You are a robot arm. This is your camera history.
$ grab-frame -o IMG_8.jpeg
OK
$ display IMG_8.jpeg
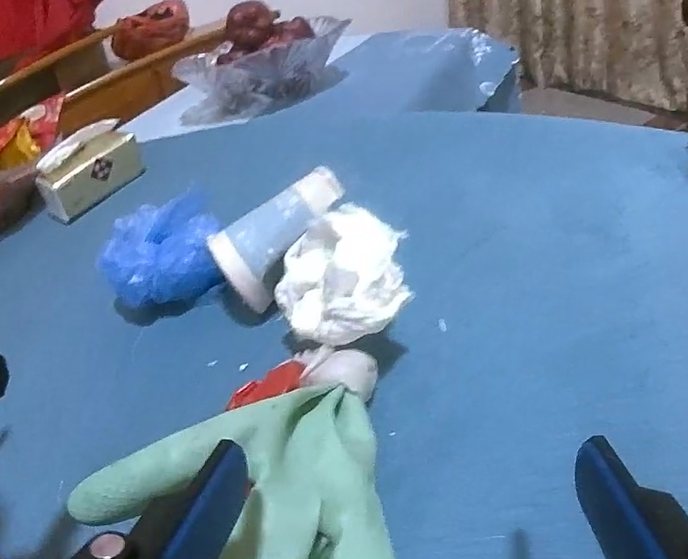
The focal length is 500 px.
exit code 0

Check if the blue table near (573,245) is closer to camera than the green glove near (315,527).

nope

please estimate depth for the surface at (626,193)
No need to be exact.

about 30 cm

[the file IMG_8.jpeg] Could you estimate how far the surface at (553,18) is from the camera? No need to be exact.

about 187 cm

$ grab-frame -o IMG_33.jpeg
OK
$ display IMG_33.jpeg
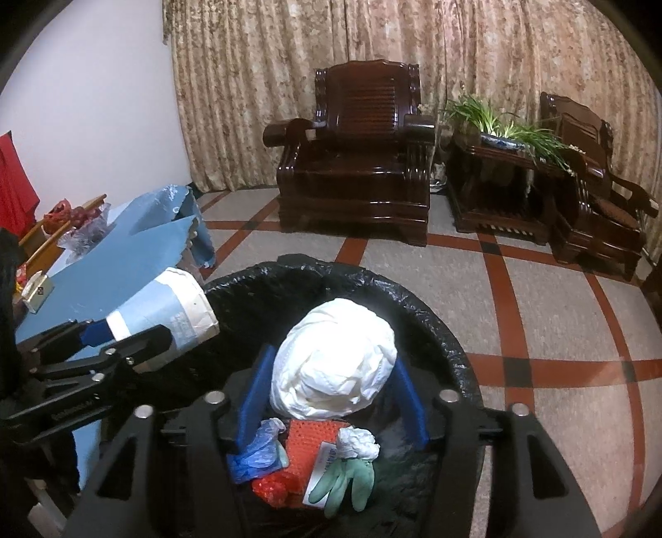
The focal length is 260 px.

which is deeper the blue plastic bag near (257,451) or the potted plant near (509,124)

the potted plant

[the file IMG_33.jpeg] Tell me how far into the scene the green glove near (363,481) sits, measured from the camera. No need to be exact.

about 25 cm

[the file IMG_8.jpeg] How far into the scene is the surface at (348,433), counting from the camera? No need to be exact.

about 17 cm

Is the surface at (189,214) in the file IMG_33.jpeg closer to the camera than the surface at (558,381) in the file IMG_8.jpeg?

nope

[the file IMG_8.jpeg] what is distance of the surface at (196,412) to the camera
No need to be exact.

about 24 cm

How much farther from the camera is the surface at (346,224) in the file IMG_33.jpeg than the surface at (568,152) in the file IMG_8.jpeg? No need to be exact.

108 cm

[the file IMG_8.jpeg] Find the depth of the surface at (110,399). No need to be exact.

about 26 cm

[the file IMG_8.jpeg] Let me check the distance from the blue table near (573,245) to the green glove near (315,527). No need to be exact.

about 22 cm

